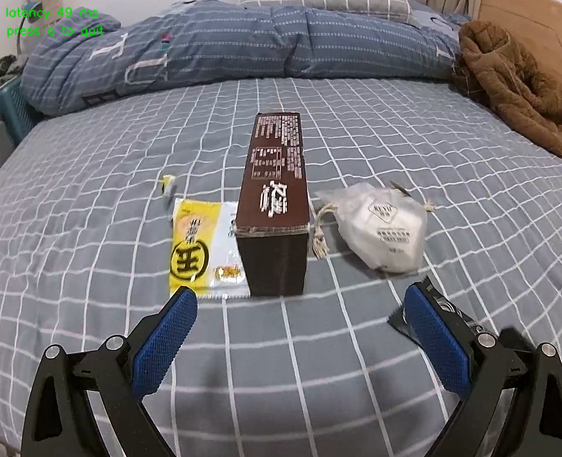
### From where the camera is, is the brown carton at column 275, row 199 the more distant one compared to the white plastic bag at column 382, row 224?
No

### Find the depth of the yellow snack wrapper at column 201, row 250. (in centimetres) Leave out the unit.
23.1

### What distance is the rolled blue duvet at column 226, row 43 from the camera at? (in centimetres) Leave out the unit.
54.0

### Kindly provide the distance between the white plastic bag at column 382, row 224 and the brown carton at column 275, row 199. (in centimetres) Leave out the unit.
10.6

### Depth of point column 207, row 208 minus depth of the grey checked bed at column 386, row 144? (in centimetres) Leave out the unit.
-11.0

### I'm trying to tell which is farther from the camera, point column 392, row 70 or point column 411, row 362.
point column 392, row 70

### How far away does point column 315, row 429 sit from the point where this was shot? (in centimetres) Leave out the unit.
13.3

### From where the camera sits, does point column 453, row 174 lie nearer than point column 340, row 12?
Yes

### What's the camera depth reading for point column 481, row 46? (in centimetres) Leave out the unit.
49.7

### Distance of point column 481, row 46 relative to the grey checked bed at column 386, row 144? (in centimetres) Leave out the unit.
68.5

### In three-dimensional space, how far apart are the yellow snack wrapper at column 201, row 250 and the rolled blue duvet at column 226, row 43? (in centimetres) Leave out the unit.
59.0

